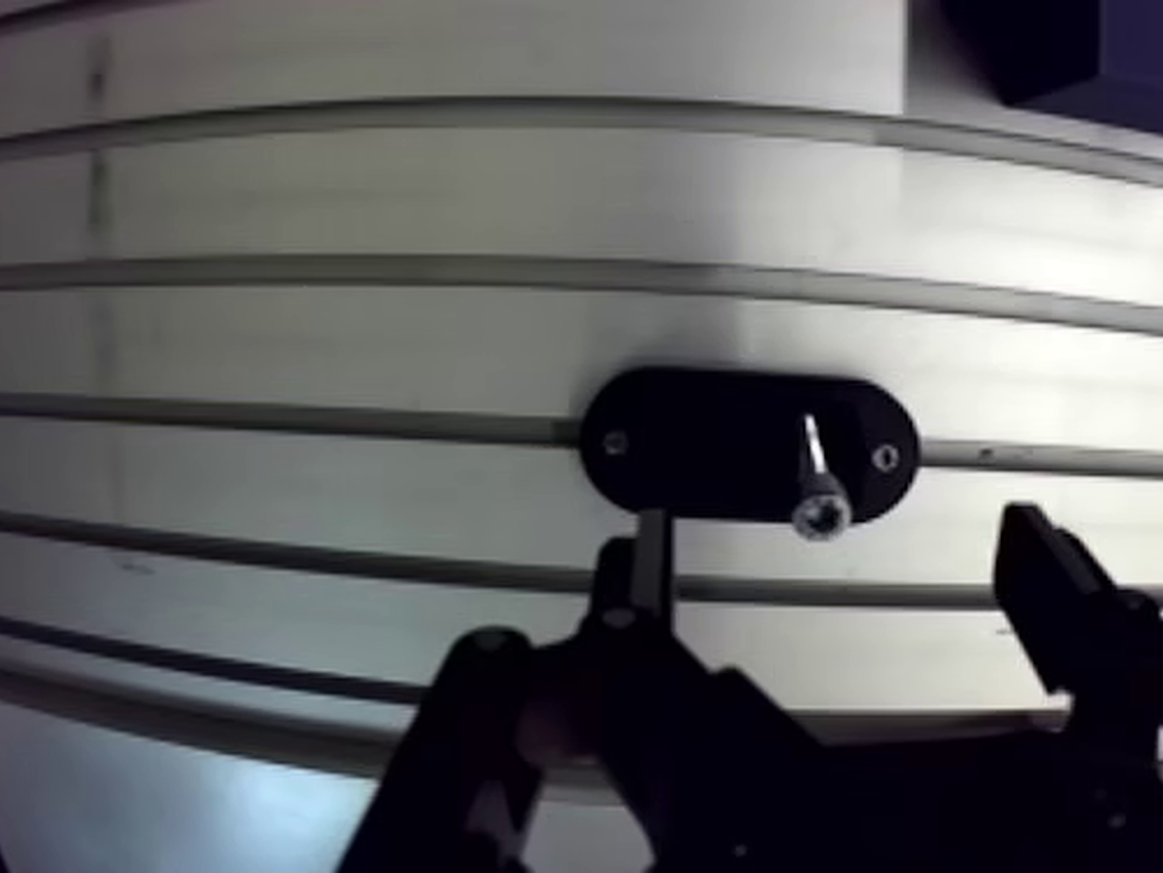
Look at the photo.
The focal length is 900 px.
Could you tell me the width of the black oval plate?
~44 mm.
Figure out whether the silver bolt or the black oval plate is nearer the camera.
The silver bolt.
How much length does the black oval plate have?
~105 mm.
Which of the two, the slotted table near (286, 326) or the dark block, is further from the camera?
The slotted table.
